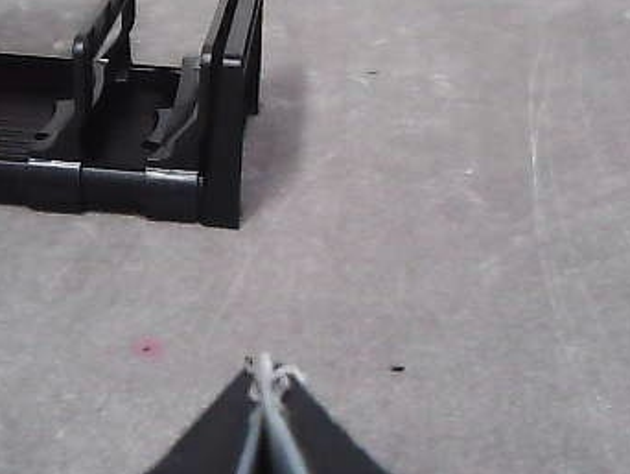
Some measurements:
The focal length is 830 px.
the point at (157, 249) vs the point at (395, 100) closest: The point at (157, 249).
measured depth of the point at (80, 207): 0.356m.
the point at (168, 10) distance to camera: 0.552m.
